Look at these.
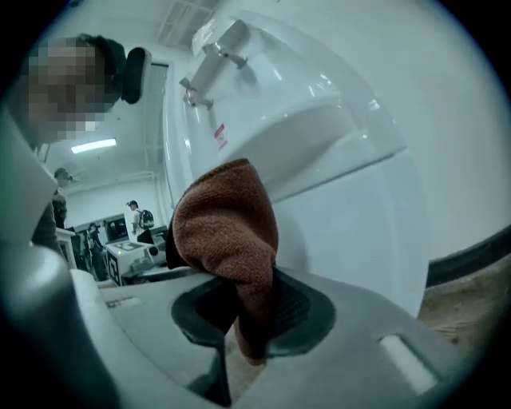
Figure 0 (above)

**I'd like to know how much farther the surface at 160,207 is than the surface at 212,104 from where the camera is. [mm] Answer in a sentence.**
It's 3148 mm deeper.

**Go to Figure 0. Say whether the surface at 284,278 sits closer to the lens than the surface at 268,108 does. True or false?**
True

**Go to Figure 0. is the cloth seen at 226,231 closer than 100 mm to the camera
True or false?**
True

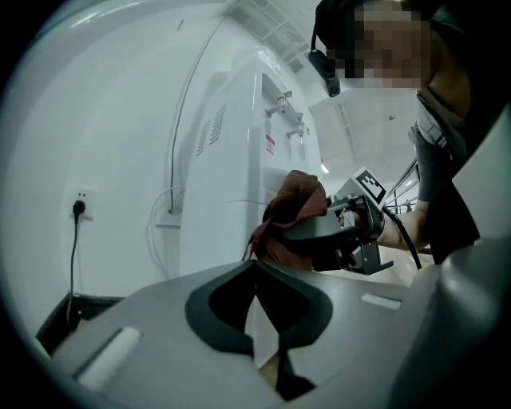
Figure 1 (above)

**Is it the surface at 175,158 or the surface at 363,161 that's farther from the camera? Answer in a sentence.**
The surface at 363,161, it's more distant.

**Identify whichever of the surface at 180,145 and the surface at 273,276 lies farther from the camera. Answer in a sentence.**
The surface at 180,145 lies farther out.

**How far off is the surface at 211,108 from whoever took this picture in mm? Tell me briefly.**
Estimated at 345 mm.

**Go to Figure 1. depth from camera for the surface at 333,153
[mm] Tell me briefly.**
About 4060 mm.

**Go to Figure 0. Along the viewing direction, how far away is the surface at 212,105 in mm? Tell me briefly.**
Looks like 198 mm.

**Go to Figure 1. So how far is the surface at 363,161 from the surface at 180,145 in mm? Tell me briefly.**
Just about 6396 mm.

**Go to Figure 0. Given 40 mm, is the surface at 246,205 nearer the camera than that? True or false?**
False

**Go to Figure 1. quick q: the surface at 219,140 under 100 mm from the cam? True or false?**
False

